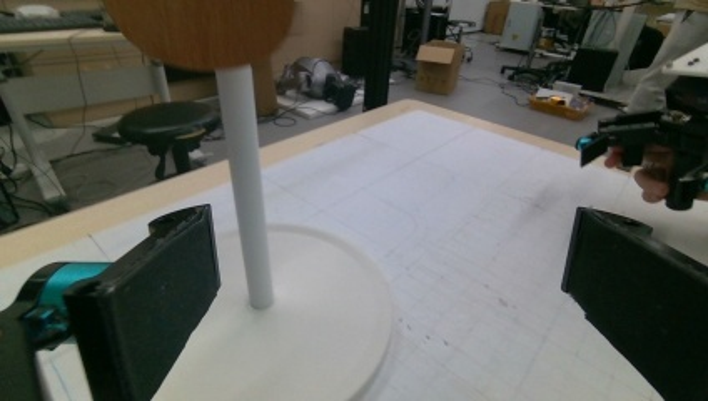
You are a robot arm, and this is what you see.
Input: Now find how far the surface at (361, 219) is from the pole at (247, 182). (in cm) Roughly is fine.
Output: 20cm
Input: Now find how far the surface at (344, 261) is from the surface at (177, 278). (in cm) Roughly is fine.
Output: 27cm
Input: closer one? the pole at (247, 182) / the surface at (304, 111)
Output: the pole at (247, 182)
Input: How do the surface at (197, 104) and the surface at (424, 259) compare, which is closer to the camera?
Output: the surface at (424, 259)
Input: The surface at (304, 111) to the surface at (311, 199), how far? (in cm) Roughly is fine.
Output: 218cm
Input: How far from the camera would you say the surface at (361, 219) is? (in cm) Roughly is fine.
Output: 41cm
